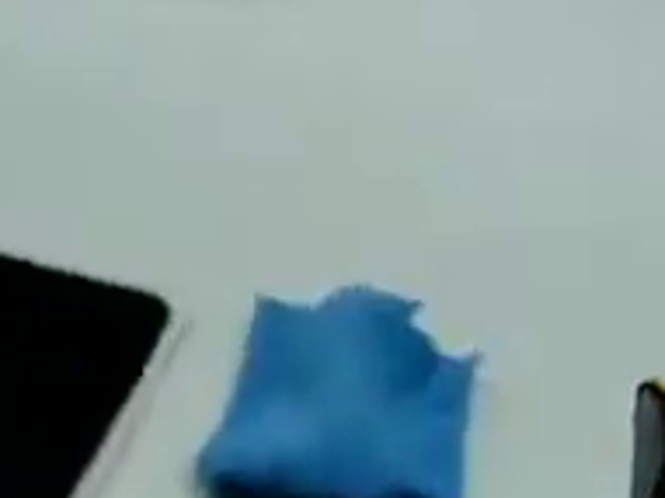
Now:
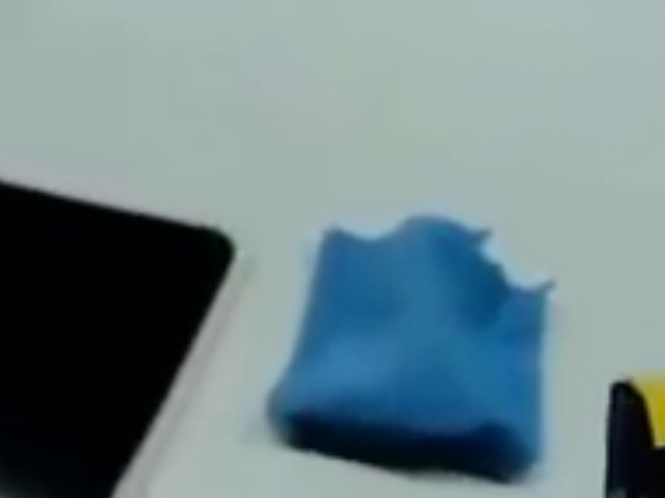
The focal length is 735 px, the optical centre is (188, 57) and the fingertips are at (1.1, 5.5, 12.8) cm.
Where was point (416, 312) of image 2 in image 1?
[344, 380]
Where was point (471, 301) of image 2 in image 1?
[400, 370]
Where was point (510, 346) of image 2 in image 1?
[437, 415]
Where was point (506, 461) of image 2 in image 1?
out of view
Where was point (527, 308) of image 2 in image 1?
[455, 378]
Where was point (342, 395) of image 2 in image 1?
[268, 458]
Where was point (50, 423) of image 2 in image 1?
out of view
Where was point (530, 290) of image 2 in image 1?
[459, 361]
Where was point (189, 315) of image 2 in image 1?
[125, 372]
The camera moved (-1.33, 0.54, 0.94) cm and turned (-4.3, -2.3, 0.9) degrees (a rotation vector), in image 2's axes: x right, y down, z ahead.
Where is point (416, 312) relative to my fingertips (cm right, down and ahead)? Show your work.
Match in image 1: (344, 380)
Lens distortion: too large to triangulate
Depth ≈ 23.4 cm
Right of the camera ≈ 7.9 cm
Down from the camera ≈ 8.8 cm
Offset = (right, down, depth) - fingertips = (7.9, 8.8, 23.4) - (1.1, 5.5, 12.8) = (6.8, 3.3, 10.6) cm
Between the fingers? no
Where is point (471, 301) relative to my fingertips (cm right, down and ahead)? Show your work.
Match in image 1: (400, 370)
Lens distortion: too large to triangulate
Depth ≈ 24.0 cm
Right of the camera ≈ 10.2 cm
Down from the camera ≈ 8.8 cm
Offset = (right, down, depth) - fingertips = (10.2, 8.8, 24.0) - (1.1, 5.5, 12.8) = (9.1, 3.3, 11.2) cm
Between the fingers? no
